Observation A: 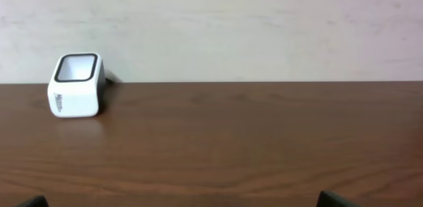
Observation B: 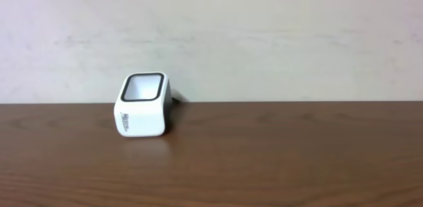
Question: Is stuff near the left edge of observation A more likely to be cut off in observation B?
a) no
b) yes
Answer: a

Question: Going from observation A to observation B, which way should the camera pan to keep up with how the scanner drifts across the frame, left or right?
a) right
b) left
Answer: a

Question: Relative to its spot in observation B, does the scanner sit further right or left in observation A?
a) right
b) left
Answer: b

